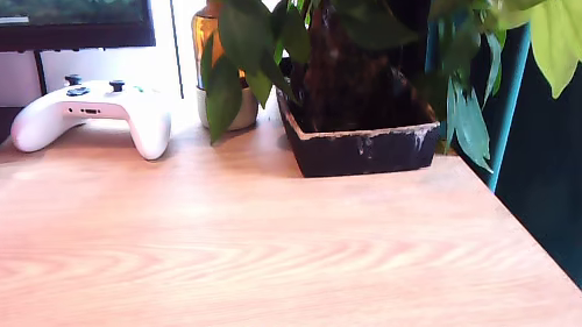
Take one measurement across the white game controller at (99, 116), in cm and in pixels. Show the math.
Physical size ≈ 14.7 cm
Opposite edges: (21, 112), (170, 121)
Size in pixels = √((170 - 21)² + (121 - 112)²) = 149 px
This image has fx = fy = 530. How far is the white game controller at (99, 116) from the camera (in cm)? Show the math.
Depth = focal length · physical size / size in pixels = 530 · 14.7 / 149 = 52.3 cm
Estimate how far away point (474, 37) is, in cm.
38.2
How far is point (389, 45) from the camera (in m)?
0.418
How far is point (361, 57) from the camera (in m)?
0.473
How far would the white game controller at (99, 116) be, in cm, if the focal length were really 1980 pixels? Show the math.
Depth = focal length · physical size / size in pixels = 1980 · 14.7 / 149 = 195.3 cm
